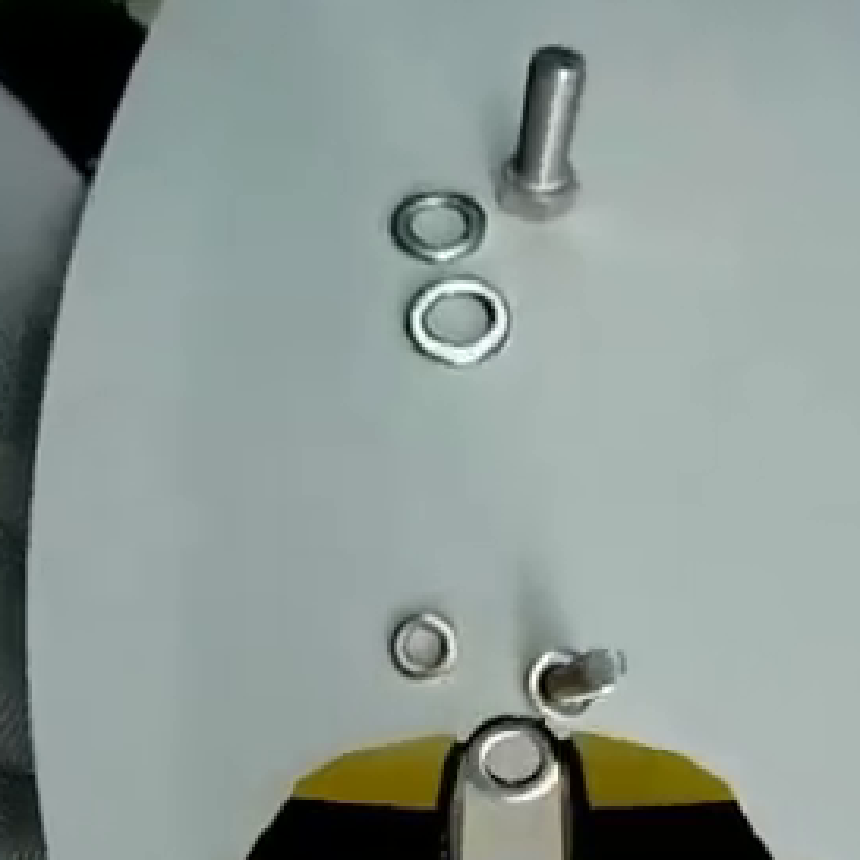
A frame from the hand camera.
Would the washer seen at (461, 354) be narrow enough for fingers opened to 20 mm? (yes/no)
no
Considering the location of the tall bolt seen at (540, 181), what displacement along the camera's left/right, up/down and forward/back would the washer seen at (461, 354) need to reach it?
right by 28 mm, then up by 69 mm, then forward by 18 mm
